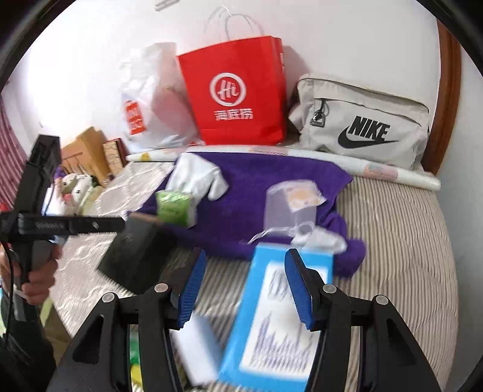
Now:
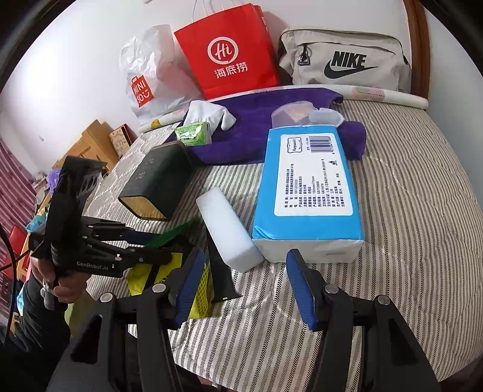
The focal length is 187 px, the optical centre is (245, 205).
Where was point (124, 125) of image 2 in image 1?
[119, 139]
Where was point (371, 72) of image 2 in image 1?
[390, 147]
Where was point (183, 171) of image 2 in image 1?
[162, 253]
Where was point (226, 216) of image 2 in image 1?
[198, 348]
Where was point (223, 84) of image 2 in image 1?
[222, 127]
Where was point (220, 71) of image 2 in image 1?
[220, 113]
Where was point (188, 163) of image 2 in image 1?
[166, 244]
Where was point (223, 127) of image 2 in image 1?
[211, 197]
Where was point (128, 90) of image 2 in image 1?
[122, 112]
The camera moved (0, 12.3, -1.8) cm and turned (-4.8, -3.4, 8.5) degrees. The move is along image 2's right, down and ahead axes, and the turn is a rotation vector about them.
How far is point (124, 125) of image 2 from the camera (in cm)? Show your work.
Same point in image 1: (119, 139)
Lens distortion: too large to triangulate
Estimated depth ≈ 75.9 cm
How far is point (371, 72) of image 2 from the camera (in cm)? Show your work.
Same point in image 1: (390, 147)
Lens distortion: too large to triangulate
Estimated depth ≈ 27.5 cm
